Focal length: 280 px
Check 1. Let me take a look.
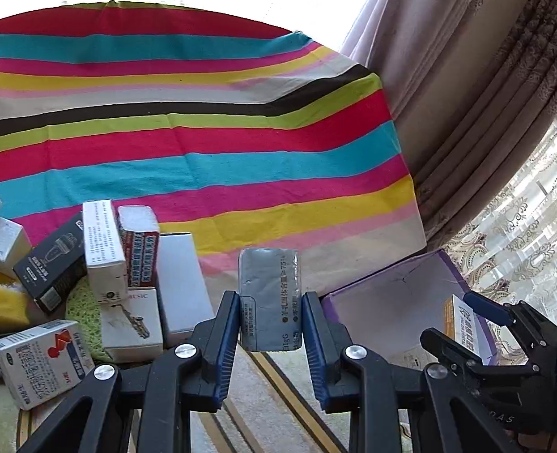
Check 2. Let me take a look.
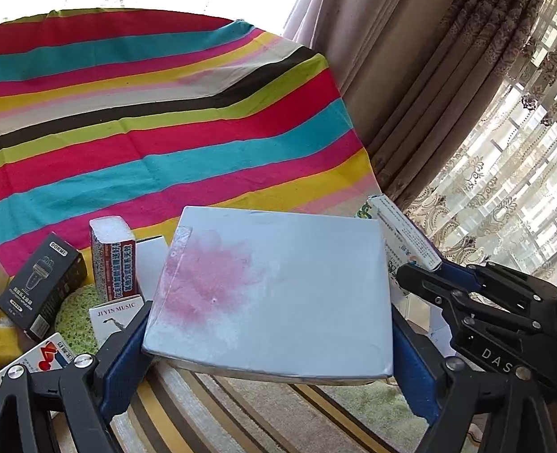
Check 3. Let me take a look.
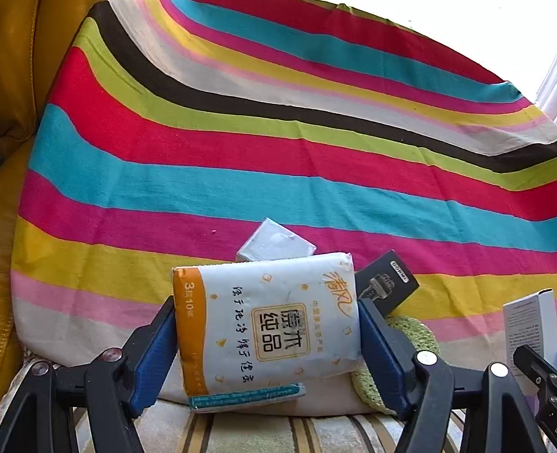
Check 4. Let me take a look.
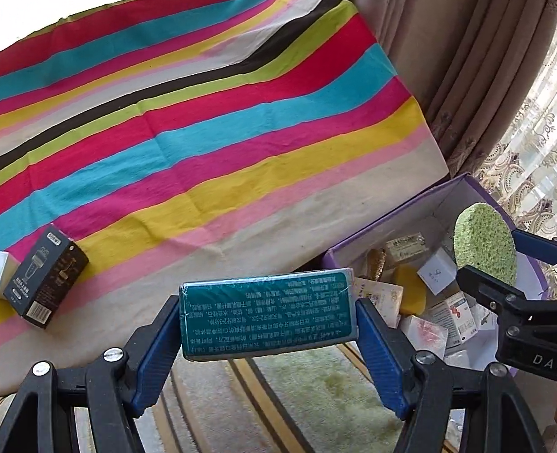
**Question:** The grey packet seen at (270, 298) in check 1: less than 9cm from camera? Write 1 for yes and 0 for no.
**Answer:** 0

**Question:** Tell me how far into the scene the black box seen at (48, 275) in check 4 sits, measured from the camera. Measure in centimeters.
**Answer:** 16.3

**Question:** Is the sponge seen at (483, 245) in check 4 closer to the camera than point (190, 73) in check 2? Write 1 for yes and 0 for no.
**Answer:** 1

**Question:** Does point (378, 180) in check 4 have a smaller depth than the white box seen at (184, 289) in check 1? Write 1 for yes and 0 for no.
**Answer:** 0

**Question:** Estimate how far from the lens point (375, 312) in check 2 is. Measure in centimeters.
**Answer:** 9.0

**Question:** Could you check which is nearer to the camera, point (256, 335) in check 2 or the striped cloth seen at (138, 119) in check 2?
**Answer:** point (256, 335) in check 2

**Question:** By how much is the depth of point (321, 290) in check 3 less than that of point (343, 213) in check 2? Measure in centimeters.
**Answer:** 32.0

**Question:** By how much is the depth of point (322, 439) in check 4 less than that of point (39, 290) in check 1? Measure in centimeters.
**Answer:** 4.1

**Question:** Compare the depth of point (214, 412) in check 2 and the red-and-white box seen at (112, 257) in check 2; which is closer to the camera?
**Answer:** point (214, 412) in check 2

